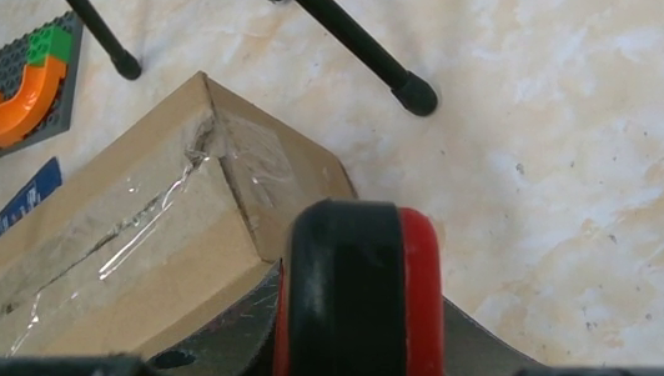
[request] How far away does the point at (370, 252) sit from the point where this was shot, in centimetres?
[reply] 7.3 centimetres
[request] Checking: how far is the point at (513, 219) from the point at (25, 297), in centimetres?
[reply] 23.3 centimetres
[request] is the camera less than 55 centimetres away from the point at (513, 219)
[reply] yes
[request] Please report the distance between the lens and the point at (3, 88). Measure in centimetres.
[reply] 55.5 centimetres
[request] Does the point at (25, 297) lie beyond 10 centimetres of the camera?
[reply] yes
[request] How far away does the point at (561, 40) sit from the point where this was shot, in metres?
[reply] 0.281 metres
